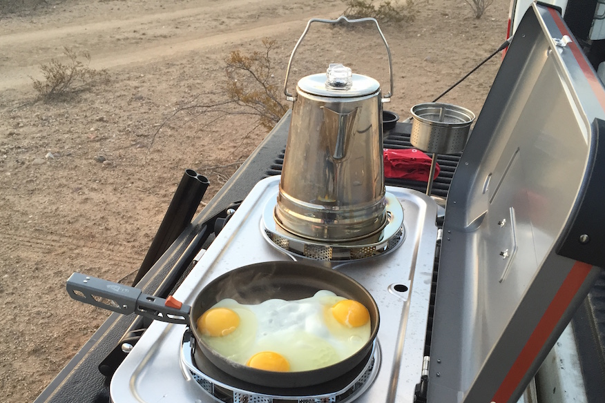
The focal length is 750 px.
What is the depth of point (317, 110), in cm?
94.5
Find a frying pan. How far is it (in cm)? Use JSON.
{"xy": [242, 292], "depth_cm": 92.4}
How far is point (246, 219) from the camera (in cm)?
111.7
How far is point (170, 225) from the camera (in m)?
1.287
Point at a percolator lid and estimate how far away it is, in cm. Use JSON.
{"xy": [338, 83], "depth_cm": 94.9}
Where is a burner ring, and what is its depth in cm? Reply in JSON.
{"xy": [278, 398], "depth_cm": 77.3}
